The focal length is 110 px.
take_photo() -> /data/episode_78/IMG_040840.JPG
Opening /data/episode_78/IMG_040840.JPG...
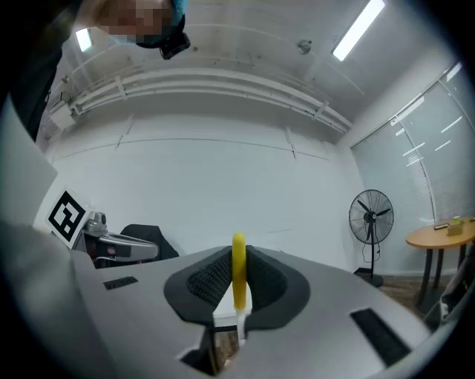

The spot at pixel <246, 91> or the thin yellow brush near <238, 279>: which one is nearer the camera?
the thin yellow brush near <238, 279>

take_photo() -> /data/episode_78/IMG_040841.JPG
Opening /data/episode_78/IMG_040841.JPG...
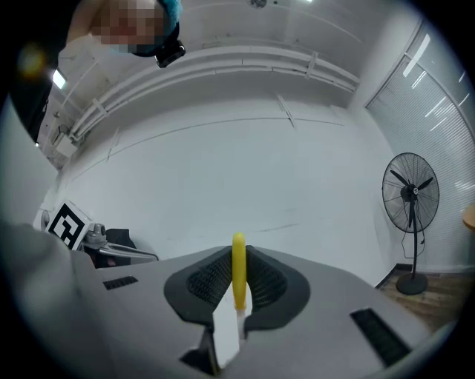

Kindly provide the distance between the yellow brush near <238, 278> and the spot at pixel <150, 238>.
about 106.1cm

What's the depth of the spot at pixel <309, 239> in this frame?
about 74.2cm

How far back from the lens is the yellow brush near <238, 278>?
about 8.5cm

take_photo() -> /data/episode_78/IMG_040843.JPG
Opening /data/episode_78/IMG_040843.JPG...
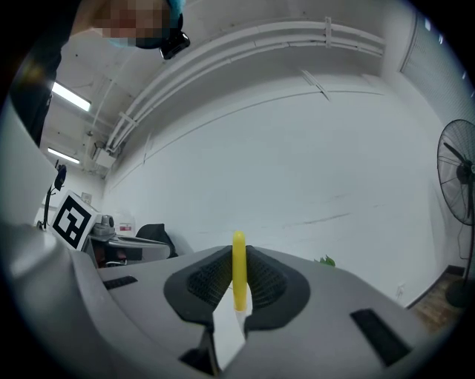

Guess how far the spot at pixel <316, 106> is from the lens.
about 73.6cm

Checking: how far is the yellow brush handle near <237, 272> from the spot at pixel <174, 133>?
about 171.0cm

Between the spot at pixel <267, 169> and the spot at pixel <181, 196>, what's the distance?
about 79.3cm

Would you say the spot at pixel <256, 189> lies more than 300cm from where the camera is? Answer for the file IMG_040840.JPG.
no

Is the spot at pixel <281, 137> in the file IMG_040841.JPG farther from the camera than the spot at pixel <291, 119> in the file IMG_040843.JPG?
yes

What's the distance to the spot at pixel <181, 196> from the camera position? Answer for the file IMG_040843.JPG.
about 98.5cm

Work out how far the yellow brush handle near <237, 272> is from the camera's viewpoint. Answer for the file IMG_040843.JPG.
about 8.6cm

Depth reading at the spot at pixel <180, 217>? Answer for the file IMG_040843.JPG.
about 93.4cm

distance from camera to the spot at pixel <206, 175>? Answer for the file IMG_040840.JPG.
about 116.9cm

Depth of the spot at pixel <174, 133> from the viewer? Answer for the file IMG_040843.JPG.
about 130.1cm

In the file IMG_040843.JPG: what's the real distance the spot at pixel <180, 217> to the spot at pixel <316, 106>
about 155.8cm

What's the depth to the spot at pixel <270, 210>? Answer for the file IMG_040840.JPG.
about 120.1cm

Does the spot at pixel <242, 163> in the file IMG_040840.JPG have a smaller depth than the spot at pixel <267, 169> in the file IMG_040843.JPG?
no

